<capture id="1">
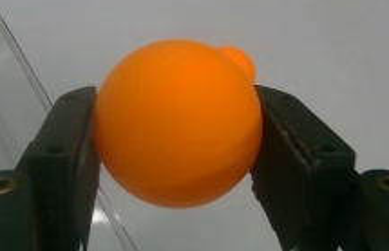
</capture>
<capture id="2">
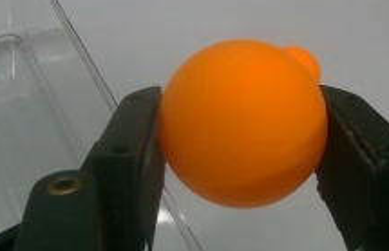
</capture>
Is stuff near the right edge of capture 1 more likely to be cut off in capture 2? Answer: yes
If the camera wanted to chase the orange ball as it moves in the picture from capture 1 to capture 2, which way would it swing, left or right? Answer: right
